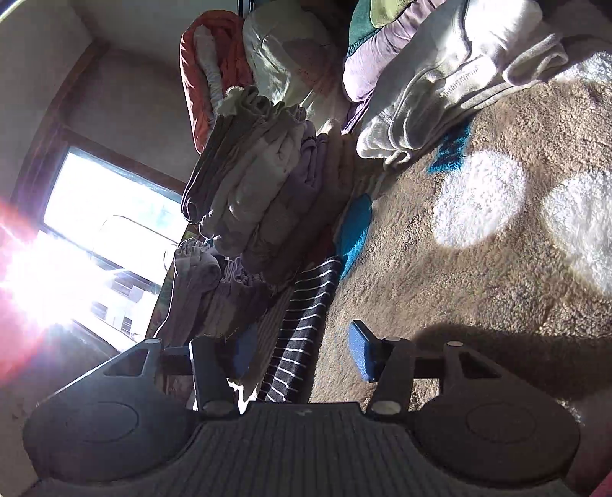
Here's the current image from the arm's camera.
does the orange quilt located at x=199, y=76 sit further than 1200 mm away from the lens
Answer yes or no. No.
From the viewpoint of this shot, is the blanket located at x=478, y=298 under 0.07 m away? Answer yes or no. No.
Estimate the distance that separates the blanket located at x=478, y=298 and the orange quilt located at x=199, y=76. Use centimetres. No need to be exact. Around 95 cm.
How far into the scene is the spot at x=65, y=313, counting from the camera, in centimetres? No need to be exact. Around 160 cm.
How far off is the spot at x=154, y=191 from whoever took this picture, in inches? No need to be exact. Around 71 in.
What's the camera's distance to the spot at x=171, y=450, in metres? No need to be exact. Around 0.04 m.
